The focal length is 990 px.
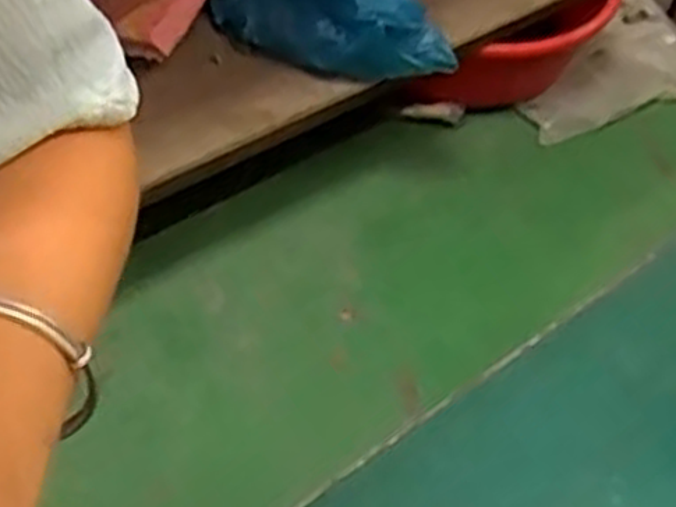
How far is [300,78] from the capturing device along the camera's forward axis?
1181 millimetres

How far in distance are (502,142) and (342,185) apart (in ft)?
0.778

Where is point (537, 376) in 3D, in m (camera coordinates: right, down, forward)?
(0.069, 0.043, 0.351)

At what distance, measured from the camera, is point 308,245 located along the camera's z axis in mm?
1374

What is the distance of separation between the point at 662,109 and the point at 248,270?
67.3 centimetres

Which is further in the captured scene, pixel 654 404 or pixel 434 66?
pixel 434 66

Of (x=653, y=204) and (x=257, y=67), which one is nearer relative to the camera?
(x=257, y=67)

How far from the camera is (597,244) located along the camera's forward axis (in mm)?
1281

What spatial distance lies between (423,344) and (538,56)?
0.521 meters

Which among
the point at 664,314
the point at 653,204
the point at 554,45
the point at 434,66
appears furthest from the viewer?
the point at 554,45

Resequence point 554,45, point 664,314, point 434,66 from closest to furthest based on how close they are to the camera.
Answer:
1. point 664,314
2. point 434,66
3. point 554,45

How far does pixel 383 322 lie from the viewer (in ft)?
4.118

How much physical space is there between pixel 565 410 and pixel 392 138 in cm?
111.8

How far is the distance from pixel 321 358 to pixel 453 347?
16.3cm

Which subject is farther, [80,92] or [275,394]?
[275,394]

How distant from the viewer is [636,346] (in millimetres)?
366

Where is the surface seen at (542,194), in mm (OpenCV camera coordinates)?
(279, -81, 1371)

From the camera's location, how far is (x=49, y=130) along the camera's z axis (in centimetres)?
33.2

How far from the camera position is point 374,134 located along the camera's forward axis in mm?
1453

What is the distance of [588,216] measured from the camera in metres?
1.327

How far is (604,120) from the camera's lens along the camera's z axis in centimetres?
150.6

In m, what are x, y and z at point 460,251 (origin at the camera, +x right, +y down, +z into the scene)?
(0.161, -0.003, 1.318)

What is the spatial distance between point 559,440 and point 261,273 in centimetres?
101.4
